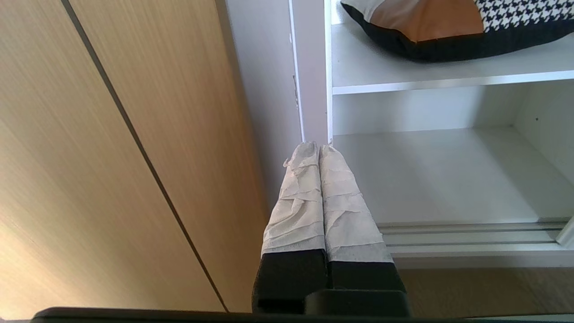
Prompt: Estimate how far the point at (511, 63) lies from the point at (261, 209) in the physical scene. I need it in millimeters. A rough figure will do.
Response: 606 millimetres

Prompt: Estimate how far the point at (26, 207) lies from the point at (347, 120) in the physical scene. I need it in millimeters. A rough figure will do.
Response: 966 millimetres

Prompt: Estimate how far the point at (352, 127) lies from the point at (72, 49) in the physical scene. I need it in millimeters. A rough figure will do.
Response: 981 millimetres

